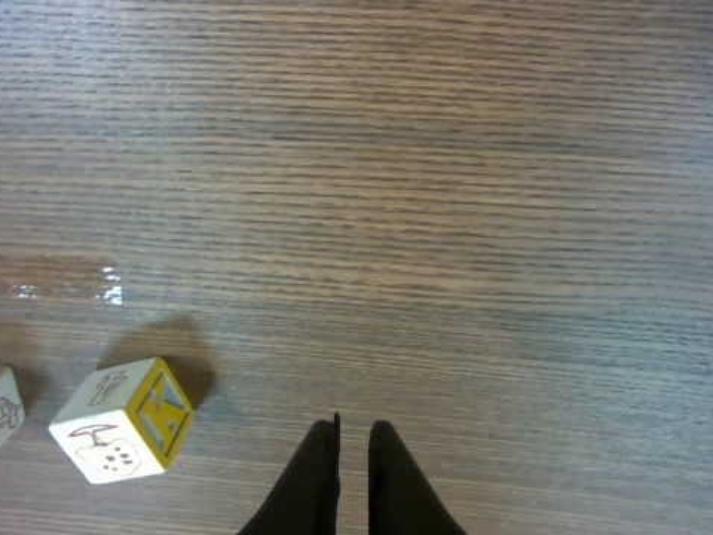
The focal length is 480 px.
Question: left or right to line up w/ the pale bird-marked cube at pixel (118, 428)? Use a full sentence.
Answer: With the gripper as reference, the pale bird-marked cube at pixel (118, 428) sits to the left.

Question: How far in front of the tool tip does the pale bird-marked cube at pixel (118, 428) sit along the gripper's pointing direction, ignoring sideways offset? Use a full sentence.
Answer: In the gripper's forward direction, the gap from the tips to the pale bird-marked cube at pixel (118, 428) measures 0.046 m.

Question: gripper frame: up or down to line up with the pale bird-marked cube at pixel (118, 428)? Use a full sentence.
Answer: In the end effector's frame, pointing straight at the pale bird-marked cube at pixel (118, 428) requires the gripper to move down.

